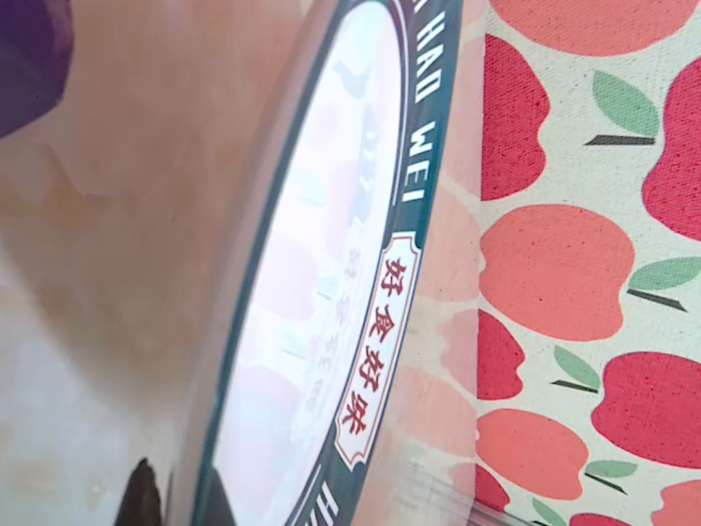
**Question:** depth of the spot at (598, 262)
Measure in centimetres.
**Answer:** 67 cm

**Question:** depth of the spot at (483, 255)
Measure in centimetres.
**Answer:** 71 cm

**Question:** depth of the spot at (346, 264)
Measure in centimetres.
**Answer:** 18 cm

